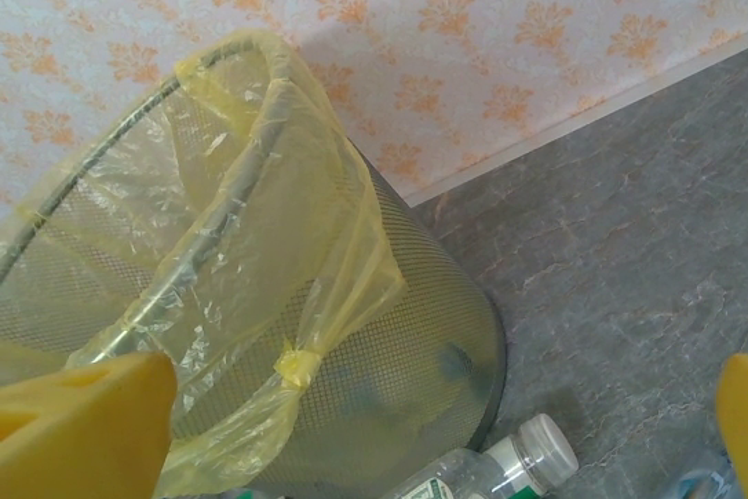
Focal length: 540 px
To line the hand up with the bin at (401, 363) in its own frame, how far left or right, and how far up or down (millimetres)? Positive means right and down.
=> -27, 166
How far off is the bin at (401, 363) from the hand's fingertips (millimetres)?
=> 239
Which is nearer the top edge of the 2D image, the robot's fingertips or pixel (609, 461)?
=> the robot's fingertips
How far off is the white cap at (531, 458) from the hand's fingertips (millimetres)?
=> 281
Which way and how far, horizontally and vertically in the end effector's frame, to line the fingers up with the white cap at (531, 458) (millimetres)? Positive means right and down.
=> 52, 229
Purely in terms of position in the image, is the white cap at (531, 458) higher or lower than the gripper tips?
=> lower
